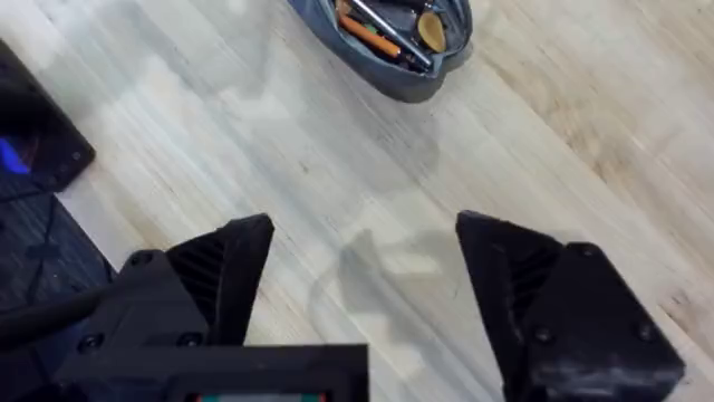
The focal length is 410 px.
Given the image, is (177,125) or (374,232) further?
(177,125)

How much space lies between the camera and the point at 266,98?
17.50 inches

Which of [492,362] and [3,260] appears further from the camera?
[3,260]

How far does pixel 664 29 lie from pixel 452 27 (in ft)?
0.680

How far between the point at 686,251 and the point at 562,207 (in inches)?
4.70

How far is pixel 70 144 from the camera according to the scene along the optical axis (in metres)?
0.461

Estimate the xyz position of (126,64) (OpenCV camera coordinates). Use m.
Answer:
(-0.269, -0.150, 0.466)

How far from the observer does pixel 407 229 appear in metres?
0.422

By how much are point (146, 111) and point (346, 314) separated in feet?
1.044

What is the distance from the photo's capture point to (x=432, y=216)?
419 millimetres

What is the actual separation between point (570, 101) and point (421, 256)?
21.5 cm

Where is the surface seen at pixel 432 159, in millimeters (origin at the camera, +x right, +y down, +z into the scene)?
(73, -37, 421)

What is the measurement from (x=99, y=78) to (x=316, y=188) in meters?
0.286

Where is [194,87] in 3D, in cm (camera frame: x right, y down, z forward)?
(-18.6, -12.0, 45.5)

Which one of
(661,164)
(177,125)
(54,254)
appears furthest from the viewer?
(54,254)

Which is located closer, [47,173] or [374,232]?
[374,232]

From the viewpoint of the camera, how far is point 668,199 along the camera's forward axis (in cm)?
39.1

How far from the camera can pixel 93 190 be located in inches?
18.39

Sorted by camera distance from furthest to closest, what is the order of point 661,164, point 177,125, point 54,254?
point 54,254 → point 177,125 → point 661,164

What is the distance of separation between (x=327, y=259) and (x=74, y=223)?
1391 mm

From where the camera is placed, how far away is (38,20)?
482mm

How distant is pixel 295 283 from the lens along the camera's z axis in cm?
43.5

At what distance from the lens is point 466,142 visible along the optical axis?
417 millimetres
